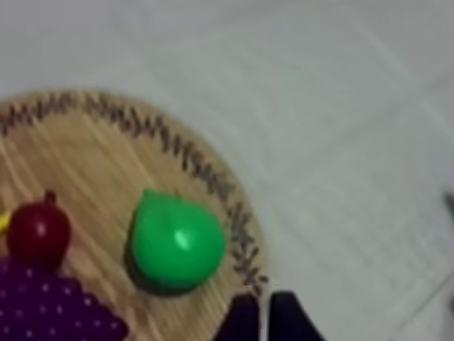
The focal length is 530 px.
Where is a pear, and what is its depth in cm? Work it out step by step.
Pixel: (177, 232)
Edges: (133, 231), (222, 258)
Apparent size = sqrt((222 - 133)**2 + (258 - 231)**2) = 93 px
Actual size ~ 6.9 cm
Depth = focal length * actual size / apparent size = 530 * 6.9 / 93 = 39.3 cm
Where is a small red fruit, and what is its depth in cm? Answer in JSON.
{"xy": [38, 233], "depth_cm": 35.7}
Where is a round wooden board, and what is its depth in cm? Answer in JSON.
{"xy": [85, 145], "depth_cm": 44.3}
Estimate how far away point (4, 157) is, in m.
0.414
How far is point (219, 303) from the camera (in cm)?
41.5
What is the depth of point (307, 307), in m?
0.442
